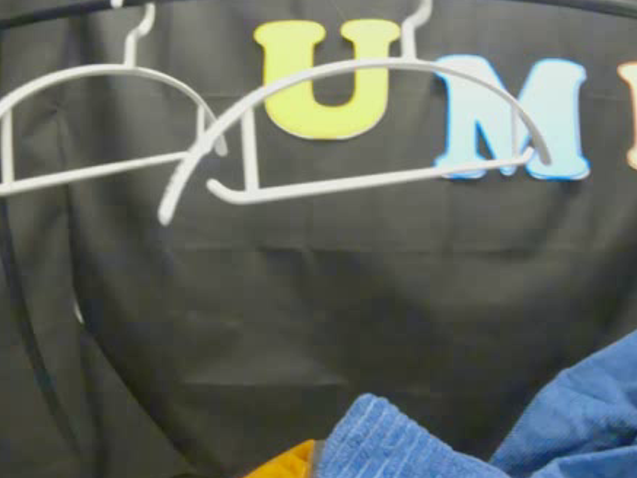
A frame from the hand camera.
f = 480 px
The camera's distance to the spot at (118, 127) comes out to 101.4 centimeters.
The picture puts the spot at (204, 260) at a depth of 103.2 centimeters.
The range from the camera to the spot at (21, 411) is 85.9 centimeters.
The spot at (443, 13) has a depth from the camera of 90.7 centimeters.
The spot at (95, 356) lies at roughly 108.3 centimeters from the camera.
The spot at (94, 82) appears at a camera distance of 99.3 centimeters.
